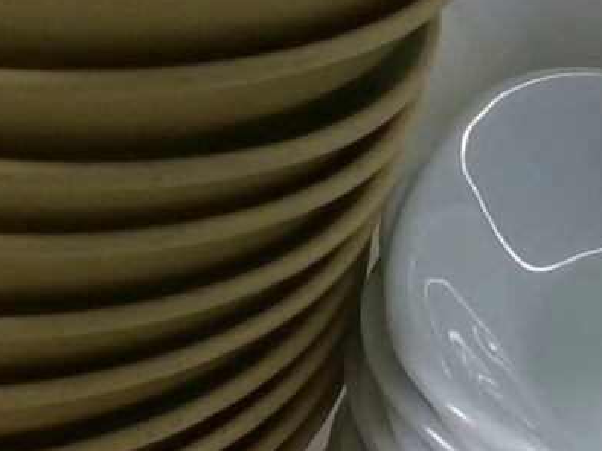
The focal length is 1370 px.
1. Depth estimate for the spot at (569, 151), please.
Roughly 31.2 centimetres
2. Depth estimate for the spot at (198, 153), please.
Roughly 21.6 centimetres
3. Depth estimate for the spot at (430, 340), please.
Roughly 25.7 centimetres
